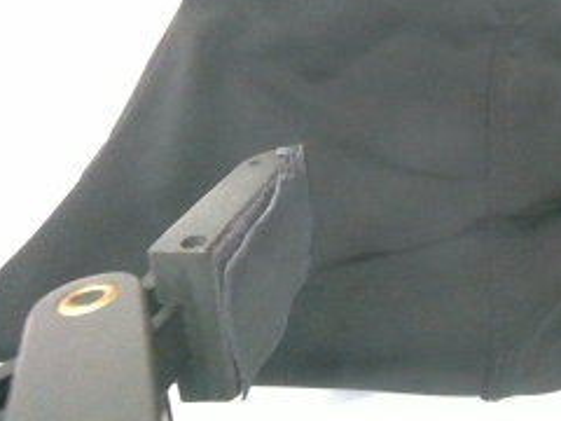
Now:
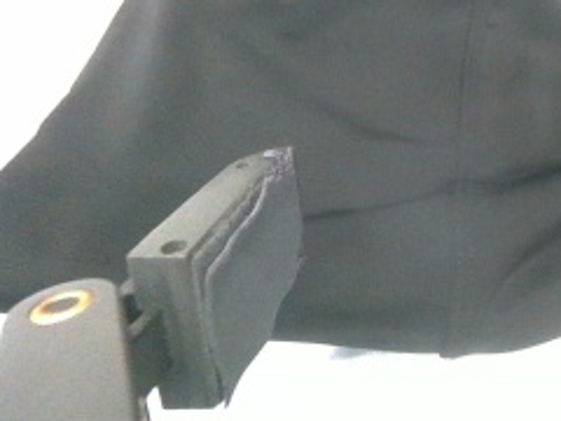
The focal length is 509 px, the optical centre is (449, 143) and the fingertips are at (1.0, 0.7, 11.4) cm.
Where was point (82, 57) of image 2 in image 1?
[118, 108]
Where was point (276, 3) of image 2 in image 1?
[303, 43]
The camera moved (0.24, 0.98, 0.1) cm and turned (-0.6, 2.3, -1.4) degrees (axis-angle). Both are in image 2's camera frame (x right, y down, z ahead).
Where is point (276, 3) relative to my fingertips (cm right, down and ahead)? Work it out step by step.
Same point in image 1: (303, 43)
Lens distortion: small
Corrected for the turn = (303, 43) rotated by (0.6, -2.3, 1.4) degrees = (283, 32)
Disparity in y = 32 - 3 = 29 px
Pixels from centre = 32 - 143 = -111 px
Depth = (focal length · move down - pixels from centre · move ahead) / disparity = (509 · 0.98 - (-111) · 0.1) / 29 = (498.82 - (-11.1)) / 29 = 509.92 / 29 = 17.6 cm
Right of the camera = (x - centre x) · depth / focal length = (276 - 449) · 17.6 / 509 = -6.0 cm
Down from the camera = (y - centre y) · depth / focal length = (3 - 143) · 17.6 / 509 = -4.8 cm
From the fingertips = (right, down, depth) - fingertips = (-6.0, -4.8, 17.6) - (1.0, 0.7, 11.4) = (-7.0, -5.5, 6.2) cm
Between the fingers? no
